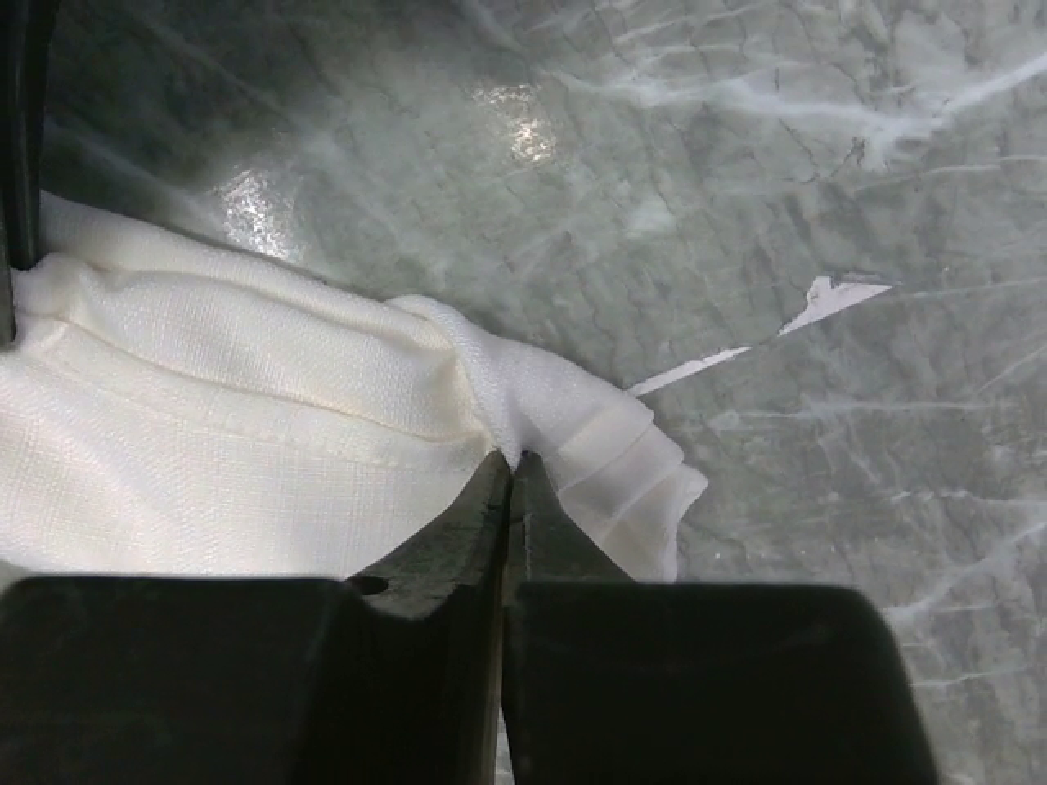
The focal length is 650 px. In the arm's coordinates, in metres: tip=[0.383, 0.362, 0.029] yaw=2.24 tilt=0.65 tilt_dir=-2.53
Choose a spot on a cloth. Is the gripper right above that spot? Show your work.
Cloth: pixel (216, 412)
Where the gripper would land: (512, 450)
Error right in the image ≈ -0.067 m
Error up in the image ≈ 0.014 m
Image right, in the arm's axes = (cos(yaw), sin(yaw)) = (cos(2.24), sin(2.24)) = (-0.620, 0.784)
Image up, in the arm's axes = (-sin(yaw), cos(yaw)) = (-0.784, -0.620)
Move = error right · image right + error up · image up = -0.067 · (-0.620, 0.784) + 0.014 · (-0.784, -0.620) = (0.031, -0.061) m
New position = tip + move = (0.383, 0.362) + (0.031, -0.061) = (0.414, 0.301) m
Length of the move = √(0.031² + (-0.061)²) = 0.068 m
Lined up (within 0.02 m)? 0.068 ≥ 0.02, so no
